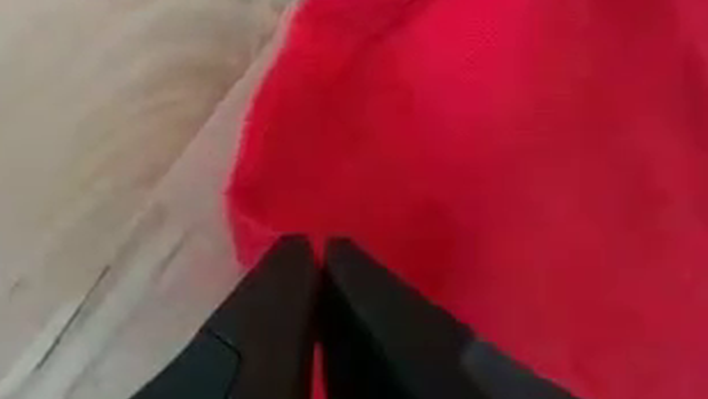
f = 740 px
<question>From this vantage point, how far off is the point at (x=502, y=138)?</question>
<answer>The point at (x=502, y=138) sits about 14.5 centimeters away.</answer>
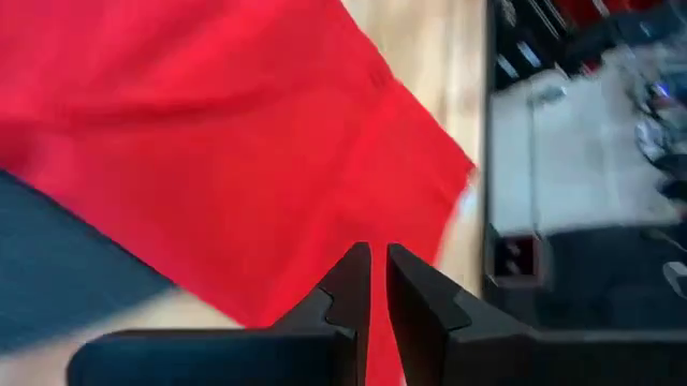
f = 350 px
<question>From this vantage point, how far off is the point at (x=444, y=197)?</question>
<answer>The point at (x=444, y=197) sits about 30.5 centimeters away.</answer>
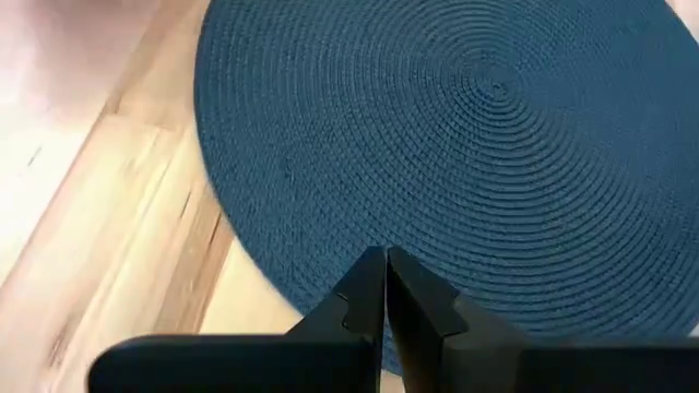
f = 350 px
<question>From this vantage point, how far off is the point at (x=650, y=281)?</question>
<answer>The point at (x=650, y=281) sits about 21.7 centimeters away.</answer>
